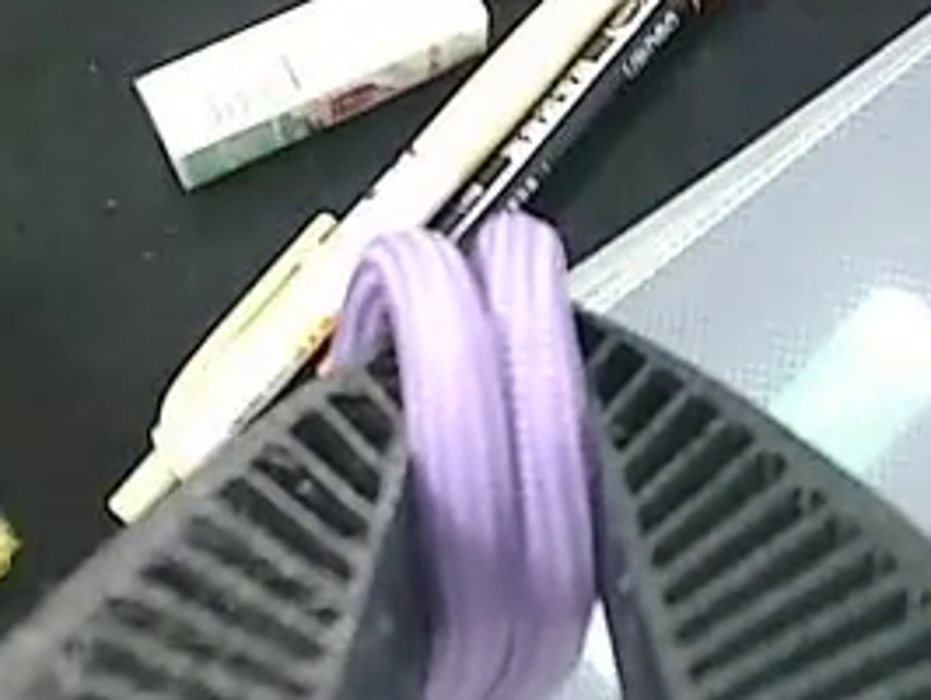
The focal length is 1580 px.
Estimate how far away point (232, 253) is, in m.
0.28
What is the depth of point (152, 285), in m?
0.27
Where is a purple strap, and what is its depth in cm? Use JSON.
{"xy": [488, 334], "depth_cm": 12.3}
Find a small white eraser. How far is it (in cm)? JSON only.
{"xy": [246, 96], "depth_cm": 27.0}
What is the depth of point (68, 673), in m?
0.09
